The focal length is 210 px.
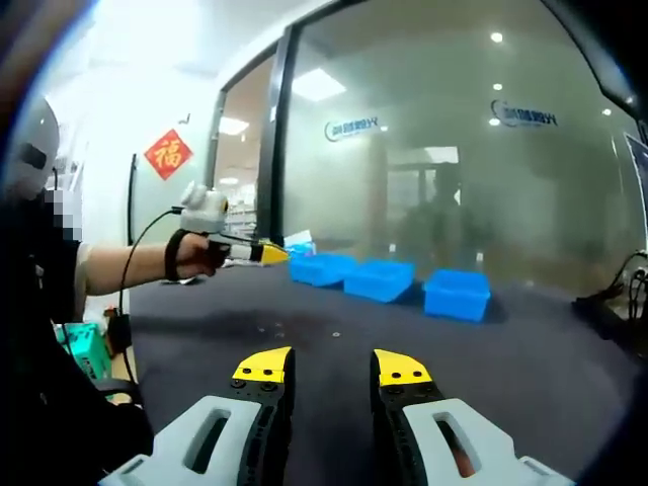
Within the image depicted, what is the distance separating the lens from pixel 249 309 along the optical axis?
0.356m

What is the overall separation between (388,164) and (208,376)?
723mm

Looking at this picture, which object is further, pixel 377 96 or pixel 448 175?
pixel 377 96

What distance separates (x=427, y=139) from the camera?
1.864 feet

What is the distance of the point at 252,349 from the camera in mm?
232

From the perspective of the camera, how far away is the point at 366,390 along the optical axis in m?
0.170

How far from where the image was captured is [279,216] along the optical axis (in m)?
1.016

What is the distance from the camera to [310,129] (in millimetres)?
853

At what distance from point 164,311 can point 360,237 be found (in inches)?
25.37

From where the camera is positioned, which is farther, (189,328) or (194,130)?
(194,130)

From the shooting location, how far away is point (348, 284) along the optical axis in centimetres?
44.7

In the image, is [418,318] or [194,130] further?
[194,130]

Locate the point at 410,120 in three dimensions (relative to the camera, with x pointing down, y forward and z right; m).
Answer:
(-0.432, 0.591, 0.256)

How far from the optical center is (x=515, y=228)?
1.446 feet

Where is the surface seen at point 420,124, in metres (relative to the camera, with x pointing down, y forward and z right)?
(-0.411, 0.572, 0.283)

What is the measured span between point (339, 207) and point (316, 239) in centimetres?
17.7

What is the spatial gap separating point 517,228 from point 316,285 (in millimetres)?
584
